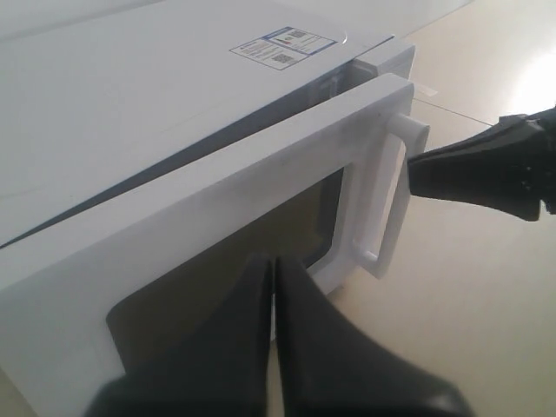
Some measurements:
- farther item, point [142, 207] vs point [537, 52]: Point [537, 52]
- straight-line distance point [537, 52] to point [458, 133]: 451 mm
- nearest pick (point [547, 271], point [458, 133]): Point [547, 271]
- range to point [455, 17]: 1159 mm
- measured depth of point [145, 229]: 215 mm
